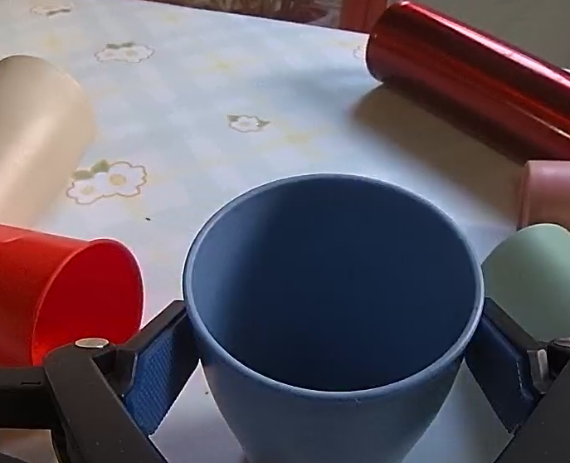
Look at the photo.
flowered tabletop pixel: x=212, y=87
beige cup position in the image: x=9, y=149
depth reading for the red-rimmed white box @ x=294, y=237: No red-rimmed white box in this image
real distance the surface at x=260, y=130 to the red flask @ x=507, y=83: 14.5 cm
